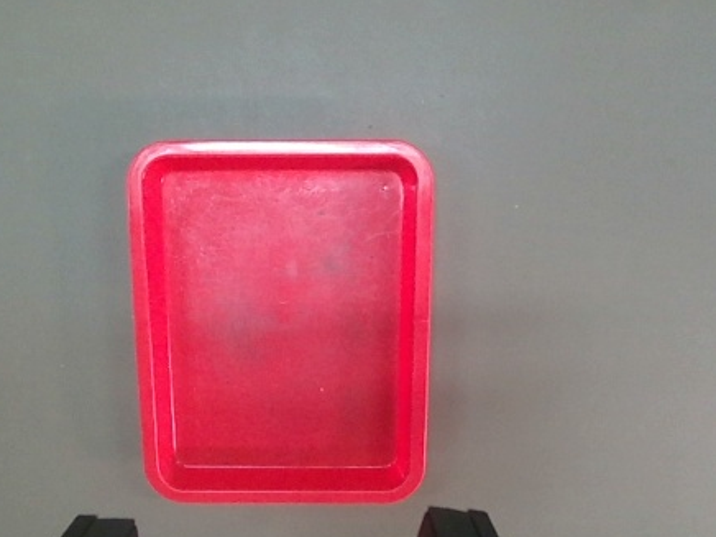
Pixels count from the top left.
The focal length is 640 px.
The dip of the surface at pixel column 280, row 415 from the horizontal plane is 0 degrees.
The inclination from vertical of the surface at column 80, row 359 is 90 degrees.
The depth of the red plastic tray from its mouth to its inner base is 0.026 m.
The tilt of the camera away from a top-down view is 7 degrees.
